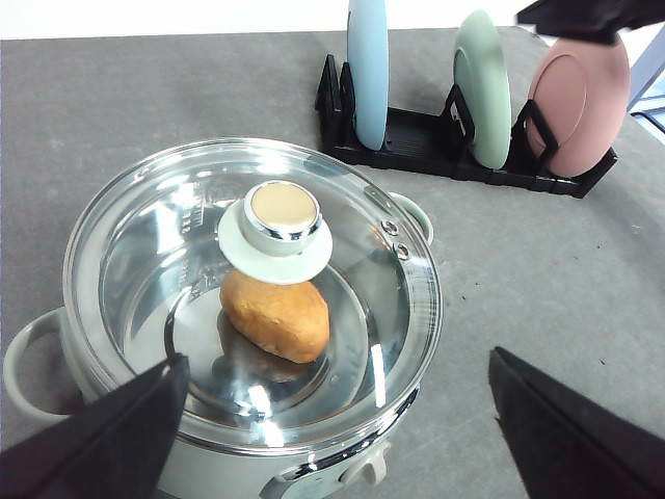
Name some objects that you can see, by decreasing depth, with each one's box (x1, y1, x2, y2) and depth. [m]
black dish rack: [315, 54, 617, 199]; 0.672 m
pink plate: [527, 40, 630, 177]; 0.588 m
green plate: [453, 10, 511, 169]; 0.548 m
blue plate: [347, 0, 389, 151]; 0.480 m
clear glass lid: [64, 138, 442, 453]; 0.361 m
brown bread roll: [220, 269, 329, 363]; 0.338 m

